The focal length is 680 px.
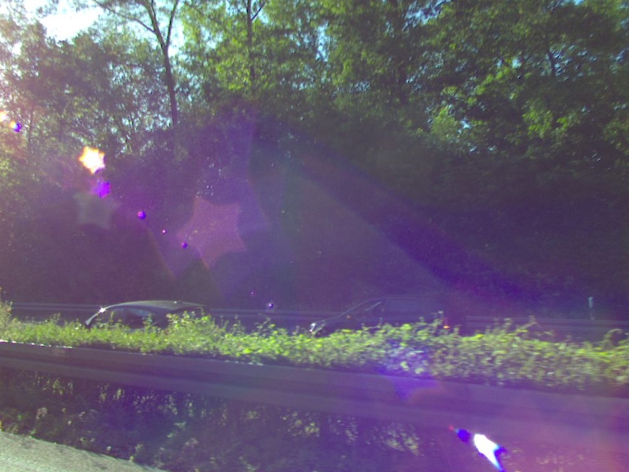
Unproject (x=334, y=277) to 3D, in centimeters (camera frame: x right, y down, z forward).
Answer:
(66, 143, 2422)

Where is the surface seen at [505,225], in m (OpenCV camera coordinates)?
(5.67, -0.30, 21.39)

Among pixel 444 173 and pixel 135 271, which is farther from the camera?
pixel 135 271

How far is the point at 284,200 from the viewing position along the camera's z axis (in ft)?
79.0

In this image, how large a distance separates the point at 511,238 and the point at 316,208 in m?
9.76

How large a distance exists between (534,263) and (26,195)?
24.3 meters

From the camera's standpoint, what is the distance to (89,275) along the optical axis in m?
31.2

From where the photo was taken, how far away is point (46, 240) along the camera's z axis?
3203 centimetres

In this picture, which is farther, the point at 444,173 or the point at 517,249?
the point at 444,173

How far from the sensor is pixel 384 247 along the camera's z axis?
2393 centimetres

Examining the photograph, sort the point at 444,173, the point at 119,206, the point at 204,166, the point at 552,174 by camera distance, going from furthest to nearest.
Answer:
the point at 119,206
the point at 204,166
the point at 444,173
the point at 552,174

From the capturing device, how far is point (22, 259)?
111 feet

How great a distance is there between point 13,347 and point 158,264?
2272 cm

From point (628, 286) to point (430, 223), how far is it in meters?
6.07

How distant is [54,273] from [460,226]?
1997 cm

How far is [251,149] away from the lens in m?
25.1

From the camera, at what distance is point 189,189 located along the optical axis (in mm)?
27658

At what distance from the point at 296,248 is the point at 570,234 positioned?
944cm

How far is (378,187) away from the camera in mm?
28010

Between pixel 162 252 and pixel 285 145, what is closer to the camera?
pixel 285 145

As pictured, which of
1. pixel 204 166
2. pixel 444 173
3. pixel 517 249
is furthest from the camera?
pixel 204 166

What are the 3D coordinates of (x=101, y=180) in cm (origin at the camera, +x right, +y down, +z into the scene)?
(-1014, -259, 3120)

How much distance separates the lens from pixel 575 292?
67.2 feet
